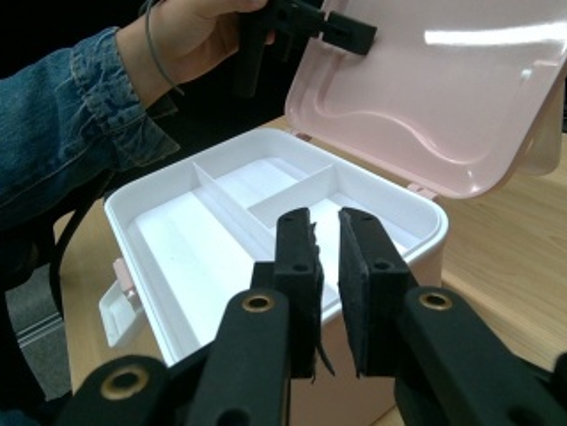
what is distance between the spot at (537, 345) and the spot at (34, 327)
Answer in cm.
Answer:
The direct distance between the spot at (537, 345) and the spot at (34, 327) works out to 141.6 centimetres.
Could you tell me how far apart the spot at (233, 174) and the spot at (369, 229) really are in cm?
Answer:
The vector from the spot at (233, 174) to the spot at (369, 229) has a length of 26.2 centimetres.
If I'm looking through this camera, how far away is the spot at (369, 229) in cm?
Answer:
Along the camera's viewing axis, the spot at (369, 229) is 9.1 centimetres out.
What is the range offset of the spot at (233, 174) behind the spot at (537, 345) in cm?
Answer:
The front-to-back separation from the spot at (537, 345) back to the spot at (233, 174) is 7.6 centimetres.
As seen in the photo, which lies farther from the camera: the spot at (34, 327) or the spot at (410, 329)?
Answer:
As for the spot at (34, 327) and the spot at (410, 329), the farther away is the spot at (34, 327).
How far off is the spot at (309, 302) from the spot at (410, 329) in cm?
Answer:
The spot at (309, 302) lies at a distance from the spot at (410, 329) of about 1.9 centimetres.
What's the camera depth reading for the spot at (309, 302) in cm?
Answer:
The camera sees the spot at (309, 302) at a depth of 7.5 centimetres.
